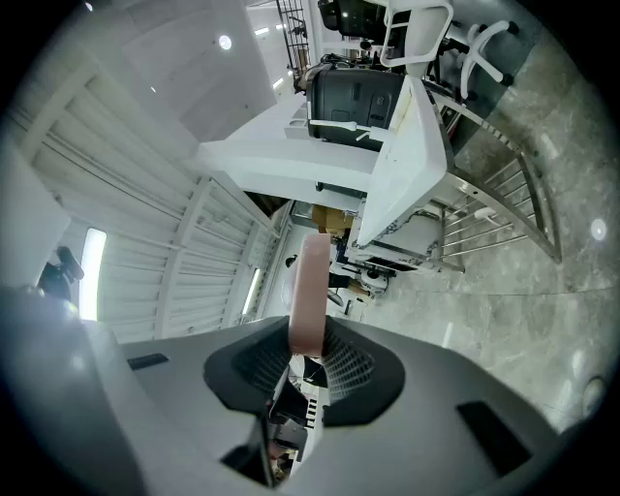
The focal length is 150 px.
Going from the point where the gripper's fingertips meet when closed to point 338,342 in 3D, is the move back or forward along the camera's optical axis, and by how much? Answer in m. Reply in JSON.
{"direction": "back", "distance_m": 0.029}

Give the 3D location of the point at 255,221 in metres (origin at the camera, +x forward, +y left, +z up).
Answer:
(3.363, 1.312, 0.625)

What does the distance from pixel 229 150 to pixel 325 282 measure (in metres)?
1.611

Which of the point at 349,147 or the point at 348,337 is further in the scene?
the point at 349,147

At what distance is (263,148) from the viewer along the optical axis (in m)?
1.052

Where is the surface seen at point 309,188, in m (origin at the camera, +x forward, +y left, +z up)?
(1.988, 0.003, 0.838)

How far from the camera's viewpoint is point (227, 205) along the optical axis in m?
2.486

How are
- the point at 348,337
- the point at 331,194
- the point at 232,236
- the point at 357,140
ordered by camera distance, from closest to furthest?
the point at 348,337 → the point at 357,140 → the point at 331,194 → the point at 232,236

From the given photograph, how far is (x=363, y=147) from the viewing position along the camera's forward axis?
38.43 inches

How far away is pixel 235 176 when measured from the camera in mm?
2216

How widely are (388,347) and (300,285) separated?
0.065 metres

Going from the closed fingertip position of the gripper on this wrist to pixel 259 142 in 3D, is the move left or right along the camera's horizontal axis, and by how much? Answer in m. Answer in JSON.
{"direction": "left", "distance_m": 0.432}

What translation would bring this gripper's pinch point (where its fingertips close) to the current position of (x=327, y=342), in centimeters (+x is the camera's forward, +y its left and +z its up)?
(-2.0, -1.9, -1.0)

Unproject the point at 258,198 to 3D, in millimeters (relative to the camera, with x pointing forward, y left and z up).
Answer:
(2946, 1106, 1056)

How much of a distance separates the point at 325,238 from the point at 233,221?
3.173 metres

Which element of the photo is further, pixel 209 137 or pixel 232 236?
pixel 232 236

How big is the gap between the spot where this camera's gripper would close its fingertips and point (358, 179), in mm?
1090

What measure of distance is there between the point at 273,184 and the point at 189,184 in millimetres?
1236

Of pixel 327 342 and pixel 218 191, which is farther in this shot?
pixel 218 191

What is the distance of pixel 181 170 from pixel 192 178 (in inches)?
7.88

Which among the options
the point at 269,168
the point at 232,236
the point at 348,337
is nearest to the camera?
the point at 348,337

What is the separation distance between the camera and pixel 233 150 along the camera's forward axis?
3.694 ft

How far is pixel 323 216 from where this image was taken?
2.130m

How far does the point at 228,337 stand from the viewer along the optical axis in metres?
0.066

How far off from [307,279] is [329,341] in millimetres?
44

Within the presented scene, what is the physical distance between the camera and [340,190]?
1708 mm

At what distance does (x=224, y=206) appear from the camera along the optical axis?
2421 millimetres
